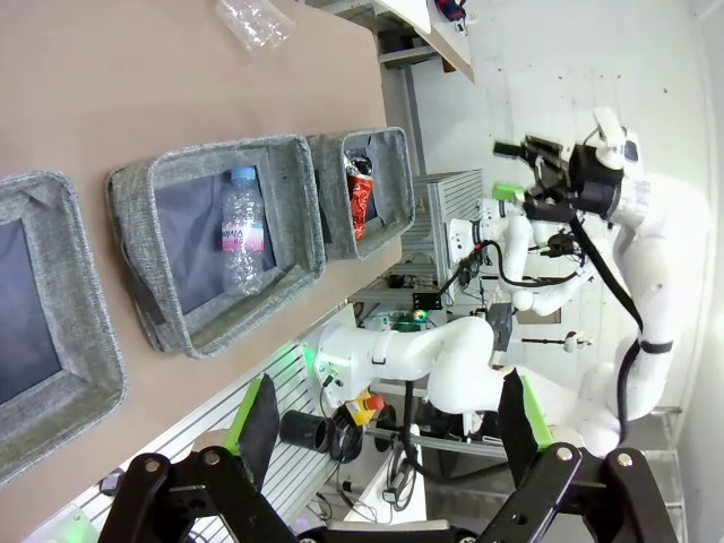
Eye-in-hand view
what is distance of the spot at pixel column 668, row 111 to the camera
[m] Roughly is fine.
2.3 m.
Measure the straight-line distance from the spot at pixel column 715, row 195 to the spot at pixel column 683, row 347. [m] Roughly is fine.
1.3 m.
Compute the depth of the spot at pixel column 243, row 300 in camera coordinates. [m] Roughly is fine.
0.6 m.
